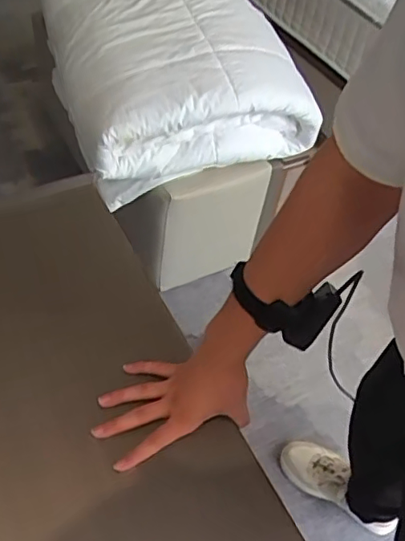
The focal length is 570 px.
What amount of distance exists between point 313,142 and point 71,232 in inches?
33.61

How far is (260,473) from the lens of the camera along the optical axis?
0.630m

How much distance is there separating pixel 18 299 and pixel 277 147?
84.6 centimetres

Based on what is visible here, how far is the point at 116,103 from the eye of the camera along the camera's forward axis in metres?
1.252

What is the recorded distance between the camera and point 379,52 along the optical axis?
1.248 ft

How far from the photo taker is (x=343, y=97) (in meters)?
0.429

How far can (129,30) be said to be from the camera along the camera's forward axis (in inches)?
53.38

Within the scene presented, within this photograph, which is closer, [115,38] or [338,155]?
[338,155]

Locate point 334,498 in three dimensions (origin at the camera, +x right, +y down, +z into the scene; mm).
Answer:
(299, 518, 1339)

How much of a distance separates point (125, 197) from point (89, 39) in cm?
39.3

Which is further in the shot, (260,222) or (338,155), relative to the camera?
(260,222)

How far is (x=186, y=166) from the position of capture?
141.2 centimetres

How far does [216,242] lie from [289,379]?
43.1 centimetres

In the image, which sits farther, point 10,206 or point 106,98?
point 106,98

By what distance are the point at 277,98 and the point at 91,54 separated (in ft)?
1.483

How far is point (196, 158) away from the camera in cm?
140.4

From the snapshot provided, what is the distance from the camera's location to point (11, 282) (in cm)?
87.9

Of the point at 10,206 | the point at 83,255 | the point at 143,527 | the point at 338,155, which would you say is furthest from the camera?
the point at 83,255

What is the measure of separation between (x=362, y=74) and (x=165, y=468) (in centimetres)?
44.7

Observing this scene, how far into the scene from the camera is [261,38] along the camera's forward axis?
139.8 centimetres

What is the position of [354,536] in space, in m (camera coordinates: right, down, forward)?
(0.347, 0.606, 1.345)

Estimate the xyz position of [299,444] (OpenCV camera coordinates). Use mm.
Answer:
(239, 429, 1445)

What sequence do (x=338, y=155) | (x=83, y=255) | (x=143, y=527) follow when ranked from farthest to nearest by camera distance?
(x=83, y=255) > (x=143, y=527) > (x=338, y=155)
